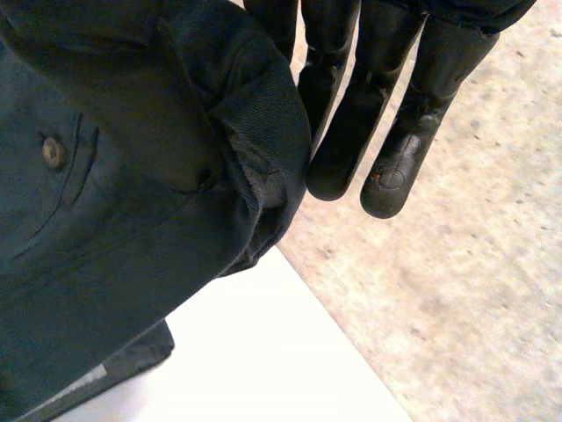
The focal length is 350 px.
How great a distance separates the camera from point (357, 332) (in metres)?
0.636

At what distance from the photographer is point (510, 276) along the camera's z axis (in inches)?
21.52

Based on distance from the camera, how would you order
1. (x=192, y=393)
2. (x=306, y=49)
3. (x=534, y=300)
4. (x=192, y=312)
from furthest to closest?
(x=306, y=49) > (x=534, y=300) > (x=192, y=312) > (x=192, y=393)

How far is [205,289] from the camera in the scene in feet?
1.352

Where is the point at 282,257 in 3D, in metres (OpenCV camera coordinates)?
(0.009, 0.095, 0.671)

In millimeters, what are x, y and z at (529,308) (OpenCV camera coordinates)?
(396, 157, 539)

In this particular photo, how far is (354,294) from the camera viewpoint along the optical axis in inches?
25.06

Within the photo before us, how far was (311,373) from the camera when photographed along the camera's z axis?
462mm

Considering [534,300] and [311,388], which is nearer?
[311,388]

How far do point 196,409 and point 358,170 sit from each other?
0.465m

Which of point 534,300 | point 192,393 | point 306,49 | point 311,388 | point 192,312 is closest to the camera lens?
point 192,393

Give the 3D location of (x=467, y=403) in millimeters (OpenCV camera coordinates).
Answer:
(318, 328, 574)

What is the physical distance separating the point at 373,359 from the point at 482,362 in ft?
0.576

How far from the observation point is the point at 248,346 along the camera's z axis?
0.401 metres

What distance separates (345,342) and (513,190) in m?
0.376

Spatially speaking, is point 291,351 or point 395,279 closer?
point 291,351

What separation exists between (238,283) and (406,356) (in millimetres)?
347

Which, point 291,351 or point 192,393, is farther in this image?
point 291,351

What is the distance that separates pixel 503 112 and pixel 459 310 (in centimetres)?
32.8

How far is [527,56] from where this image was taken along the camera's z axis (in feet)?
1.736

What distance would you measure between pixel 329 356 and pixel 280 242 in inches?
9.14

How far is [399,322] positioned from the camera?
1.999 ft

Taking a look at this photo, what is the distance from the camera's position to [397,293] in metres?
0.609
